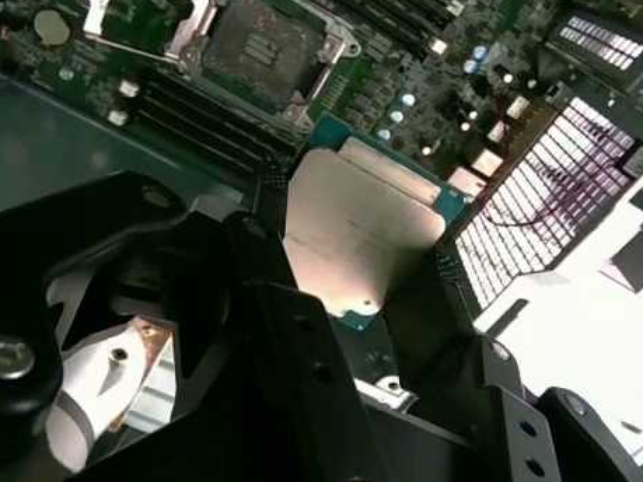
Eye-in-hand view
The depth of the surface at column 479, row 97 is 35 cm.
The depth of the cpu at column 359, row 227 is 15 cm.
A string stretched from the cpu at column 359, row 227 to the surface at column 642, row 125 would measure 17 cm.
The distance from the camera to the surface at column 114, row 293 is 10 cm.
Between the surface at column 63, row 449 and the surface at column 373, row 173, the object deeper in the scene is the surface at column 63, row 449.
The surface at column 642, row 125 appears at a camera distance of 25 cm.
